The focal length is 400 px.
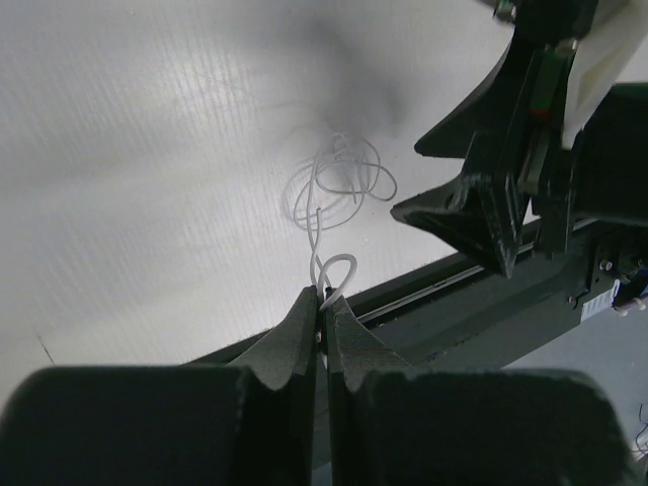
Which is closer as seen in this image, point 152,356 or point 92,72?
point 92,72

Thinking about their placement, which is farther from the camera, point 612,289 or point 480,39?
point 612,289

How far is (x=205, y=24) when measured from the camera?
0.685 feet

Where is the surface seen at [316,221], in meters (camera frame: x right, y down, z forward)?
(-0.007, -0.020, 0.281)

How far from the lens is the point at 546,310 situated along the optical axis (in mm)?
438

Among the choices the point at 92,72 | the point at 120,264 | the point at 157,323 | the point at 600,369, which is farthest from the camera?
the point at 600,369

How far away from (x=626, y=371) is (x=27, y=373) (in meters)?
0.733

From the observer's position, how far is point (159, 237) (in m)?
0.239

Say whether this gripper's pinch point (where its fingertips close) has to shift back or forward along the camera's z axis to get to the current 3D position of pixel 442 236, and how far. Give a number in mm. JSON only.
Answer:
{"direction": "forward", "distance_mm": 80}

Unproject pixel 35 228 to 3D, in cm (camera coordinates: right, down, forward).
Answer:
(-15.5, -1.1, 21.0)

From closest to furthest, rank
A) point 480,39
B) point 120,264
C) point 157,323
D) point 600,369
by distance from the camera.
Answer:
point 120,264, point 157,323, point 480,39, point 600,369

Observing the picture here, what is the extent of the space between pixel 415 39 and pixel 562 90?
156mm

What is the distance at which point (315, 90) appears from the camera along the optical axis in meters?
0.247

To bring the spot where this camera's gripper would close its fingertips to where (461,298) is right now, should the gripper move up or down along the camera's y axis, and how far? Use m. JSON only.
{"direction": "down", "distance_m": 0.029}

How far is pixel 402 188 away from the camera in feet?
0.992

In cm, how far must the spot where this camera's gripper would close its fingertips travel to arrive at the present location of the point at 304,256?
13.9

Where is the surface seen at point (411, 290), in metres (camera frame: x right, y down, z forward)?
(0.074, 0.036, 0.346)

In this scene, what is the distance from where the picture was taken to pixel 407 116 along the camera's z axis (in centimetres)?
28.2

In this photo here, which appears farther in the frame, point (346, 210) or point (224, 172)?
point (346, 210)

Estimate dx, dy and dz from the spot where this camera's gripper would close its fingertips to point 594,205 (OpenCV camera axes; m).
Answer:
(0.107, -0.035, 0.006)

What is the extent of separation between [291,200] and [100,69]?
127 mm

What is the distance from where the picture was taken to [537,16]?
0.100 m

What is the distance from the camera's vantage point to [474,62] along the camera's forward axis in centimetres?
28.9

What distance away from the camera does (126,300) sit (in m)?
0.244

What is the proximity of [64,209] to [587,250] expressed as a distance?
1.586ft

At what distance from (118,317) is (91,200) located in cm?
7.5
